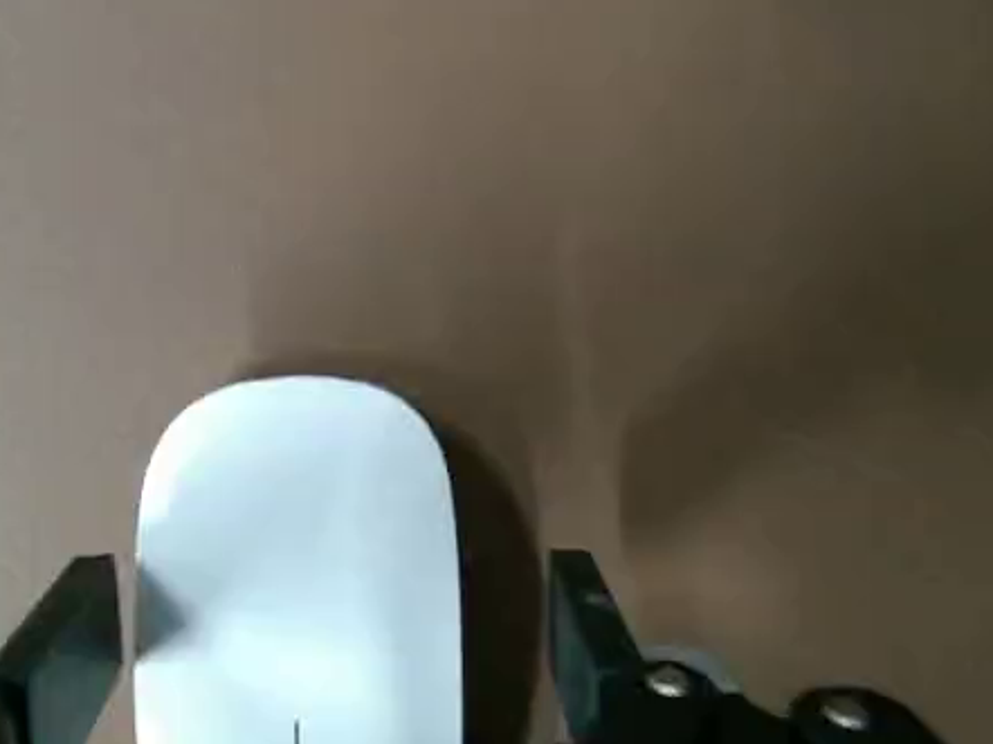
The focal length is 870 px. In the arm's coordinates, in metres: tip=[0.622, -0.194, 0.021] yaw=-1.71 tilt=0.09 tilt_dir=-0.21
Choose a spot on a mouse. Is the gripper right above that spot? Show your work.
Mouse: pixel (297, 547)
Spot straight below the gripper: (339, 573)
Error right in the image ~ -0.007 m
Error up in the image ~ 0.006 m
Image right, in the arm's axes = (cos(yaw), sin(yaw)) = (cos(-1.71), sin(-1.71)) = (-0.139, -0.990)
Image up, in the arm's axes = (-sin(yaw), cos(yaw)) = (0.990, -0.139)
Move = error right * image right + error up * image up = -0.007 * (-0.139, -0.990) + 0.006 * (0.990, -0.139) = (0.007, 0.006) m
New position = tip + move = (0.622, -0.194) + (0.007, 0.006) = (0.629, -0.188) m
Distance to move = sqrt(0.007**2 + 0.006**2) = 0.009 m
Lined up (within 0.02 m)? 0.009 < 0.02, so yes
